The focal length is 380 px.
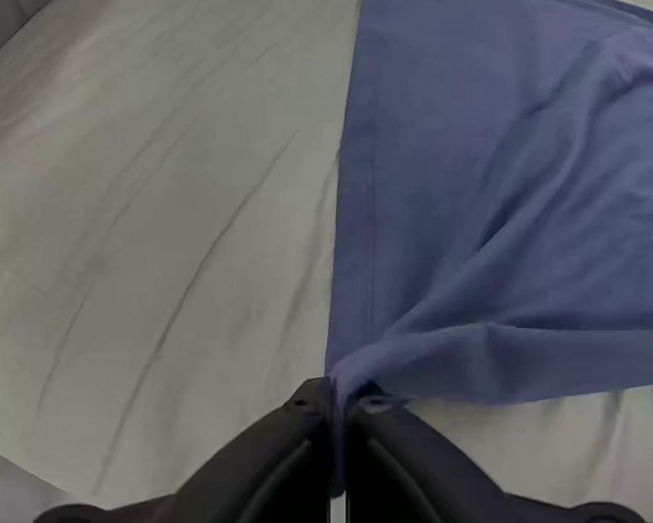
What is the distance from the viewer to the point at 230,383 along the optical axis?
0.512 ft

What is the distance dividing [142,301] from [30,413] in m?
0.09

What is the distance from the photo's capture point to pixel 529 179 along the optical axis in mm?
191

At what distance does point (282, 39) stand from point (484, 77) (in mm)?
162

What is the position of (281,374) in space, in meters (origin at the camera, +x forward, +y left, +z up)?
(0.157, 0.019, -0.048)

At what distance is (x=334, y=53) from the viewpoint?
257 millimetres

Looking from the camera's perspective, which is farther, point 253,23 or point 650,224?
point 253,23

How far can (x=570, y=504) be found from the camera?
124mm

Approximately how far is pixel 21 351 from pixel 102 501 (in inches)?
3.75

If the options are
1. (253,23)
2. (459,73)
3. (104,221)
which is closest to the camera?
(104,221)

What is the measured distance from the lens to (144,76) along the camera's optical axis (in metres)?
0.26

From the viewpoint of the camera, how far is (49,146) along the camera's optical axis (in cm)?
23.6

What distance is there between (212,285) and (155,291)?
3.1cm

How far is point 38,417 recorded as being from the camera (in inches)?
5.88

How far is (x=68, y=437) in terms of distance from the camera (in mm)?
145

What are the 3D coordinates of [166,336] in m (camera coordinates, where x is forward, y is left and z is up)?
(0.167, 0.075, -0.036)

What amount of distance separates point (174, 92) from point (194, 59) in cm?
4.4

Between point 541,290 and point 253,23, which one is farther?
point 253,23

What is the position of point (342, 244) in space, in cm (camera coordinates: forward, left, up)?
(18.2, -0.8, 0.8)

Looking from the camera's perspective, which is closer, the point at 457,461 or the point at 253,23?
the point at 457,461

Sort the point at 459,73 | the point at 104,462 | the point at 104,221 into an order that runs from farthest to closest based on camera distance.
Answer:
the point at 459,73
the point at 104,221
the point at 104,462

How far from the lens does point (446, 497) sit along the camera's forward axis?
0.06 meters

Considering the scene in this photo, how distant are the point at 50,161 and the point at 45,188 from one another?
2.8cm
